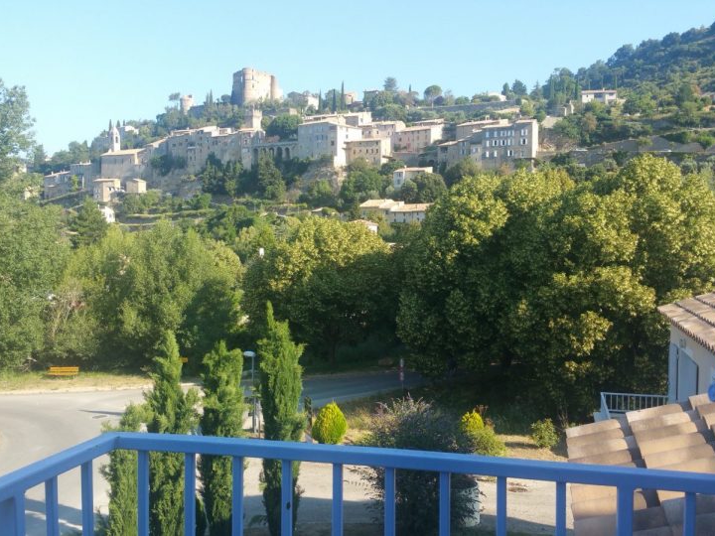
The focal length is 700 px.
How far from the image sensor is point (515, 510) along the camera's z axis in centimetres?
934

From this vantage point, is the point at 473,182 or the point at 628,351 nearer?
the point at 628,351

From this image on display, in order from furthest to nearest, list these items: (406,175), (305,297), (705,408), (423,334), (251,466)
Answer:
(406,175), (305,297), (423,334), (251,466), (705,408)

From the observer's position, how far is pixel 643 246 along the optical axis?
1525 centimetres

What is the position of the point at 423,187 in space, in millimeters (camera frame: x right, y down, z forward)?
(6076, -7441, 64270)

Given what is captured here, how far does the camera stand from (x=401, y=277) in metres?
21.5

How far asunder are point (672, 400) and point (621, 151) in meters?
51.5

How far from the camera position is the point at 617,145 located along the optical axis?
2458 inches

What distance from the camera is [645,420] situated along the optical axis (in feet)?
16.0

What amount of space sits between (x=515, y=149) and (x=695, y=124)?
17484 millimetres

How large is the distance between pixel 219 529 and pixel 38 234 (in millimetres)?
16408

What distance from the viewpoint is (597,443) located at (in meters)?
4.92

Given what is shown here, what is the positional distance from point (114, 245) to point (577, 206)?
17.5 meters

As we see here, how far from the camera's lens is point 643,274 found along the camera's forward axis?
15.3 m

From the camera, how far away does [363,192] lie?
229 ft

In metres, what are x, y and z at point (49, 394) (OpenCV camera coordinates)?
(-9.04, 3.71, 20.58)

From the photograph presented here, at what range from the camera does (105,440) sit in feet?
7.47

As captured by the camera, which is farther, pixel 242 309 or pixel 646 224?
pixel 242 309

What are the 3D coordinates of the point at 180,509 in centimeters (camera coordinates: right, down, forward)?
(-220, 301, 872)

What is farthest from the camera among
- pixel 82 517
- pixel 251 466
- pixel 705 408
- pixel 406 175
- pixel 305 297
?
pixel 406 175

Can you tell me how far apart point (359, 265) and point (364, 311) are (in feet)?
4.90

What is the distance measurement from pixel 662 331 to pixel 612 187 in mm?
4171

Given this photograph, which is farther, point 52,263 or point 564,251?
point 52,263
